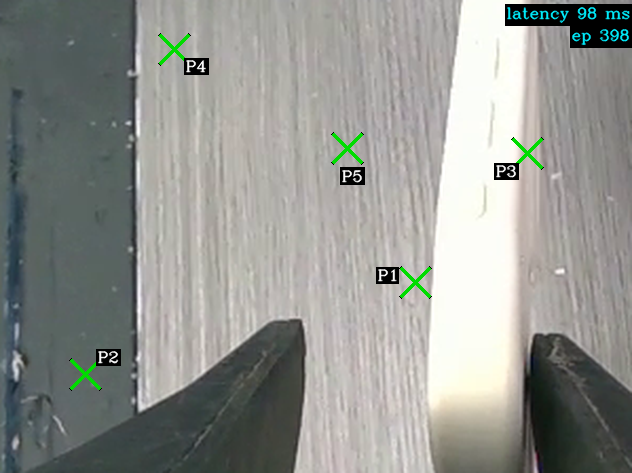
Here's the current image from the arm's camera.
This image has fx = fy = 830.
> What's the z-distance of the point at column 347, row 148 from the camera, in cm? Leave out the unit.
32
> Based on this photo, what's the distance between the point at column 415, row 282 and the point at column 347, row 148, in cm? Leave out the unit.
6
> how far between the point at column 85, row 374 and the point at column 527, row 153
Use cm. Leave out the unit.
27
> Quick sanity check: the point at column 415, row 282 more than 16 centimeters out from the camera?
Yep
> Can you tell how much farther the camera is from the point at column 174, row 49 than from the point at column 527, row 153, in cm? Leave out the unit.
24
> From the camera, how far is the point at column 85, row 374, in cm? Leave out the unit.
35
